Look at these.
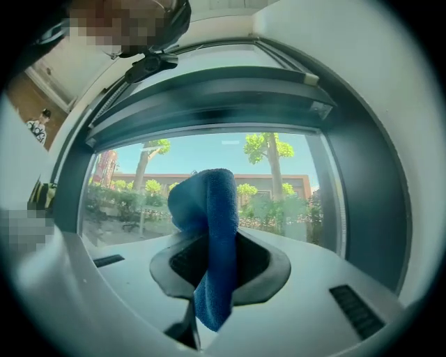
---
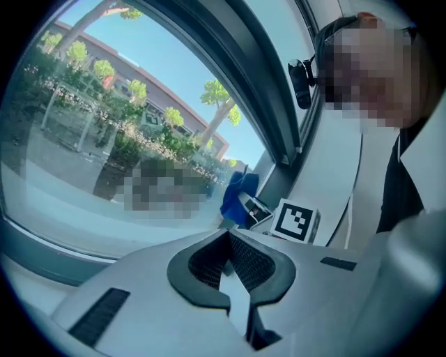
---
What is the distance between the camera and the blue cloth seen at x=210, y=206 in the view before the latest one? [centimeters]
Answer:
9.5
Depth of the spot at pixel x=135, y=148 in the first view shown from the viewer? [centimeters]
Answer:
27.9
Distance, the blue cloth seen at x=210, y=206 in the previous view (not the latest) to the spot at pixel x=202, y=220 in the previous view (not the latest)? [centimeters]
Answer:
2.2
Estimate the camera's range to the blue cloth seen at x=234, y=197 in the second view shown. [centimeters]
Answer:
27.1
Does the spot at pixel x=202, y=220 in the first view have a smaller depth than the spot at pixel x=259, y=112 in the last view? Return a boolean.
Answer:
true
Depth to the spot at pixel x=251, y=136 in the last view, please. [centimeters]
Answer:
35.8
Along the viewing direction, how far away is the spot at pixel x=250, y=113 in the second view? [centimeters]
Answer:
27.0
